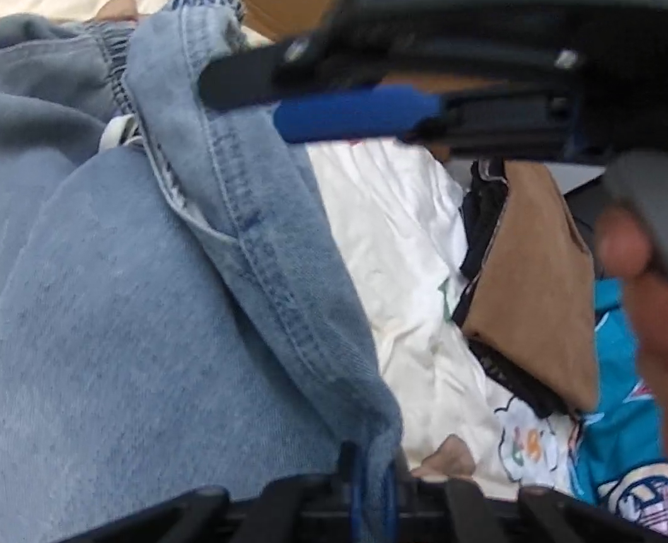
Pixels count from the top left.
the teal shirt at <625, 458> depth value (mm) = 555
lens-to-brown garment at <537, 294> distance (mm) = 524
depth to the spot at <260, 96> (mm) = 116
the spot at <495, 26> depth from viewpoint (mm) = 73
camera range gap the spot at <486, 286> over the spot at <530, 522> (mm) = 423
